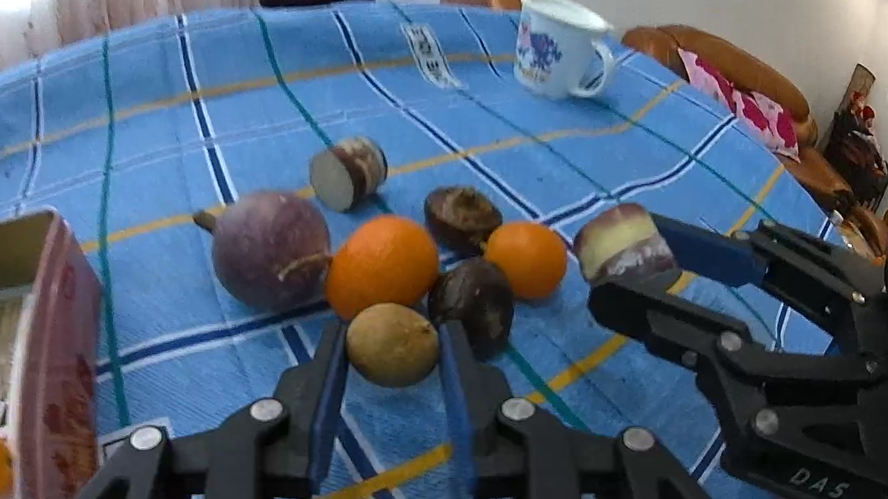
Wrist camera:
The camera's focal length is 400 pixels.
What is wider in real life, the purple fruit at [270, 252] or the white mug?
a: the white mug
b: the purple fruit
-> a
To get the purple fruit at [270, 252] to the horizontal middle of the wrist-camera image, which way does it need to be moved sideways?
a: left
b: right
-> b
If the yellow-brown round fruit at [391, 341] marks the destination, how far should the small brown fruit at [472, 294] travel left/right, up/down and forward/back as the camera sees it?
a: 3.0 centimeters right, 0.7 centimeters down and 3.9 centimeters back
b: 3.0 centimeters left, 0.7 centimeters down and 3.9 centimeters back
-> b
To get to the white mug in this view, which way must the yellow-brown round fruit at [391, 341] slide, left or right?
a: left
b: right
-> b
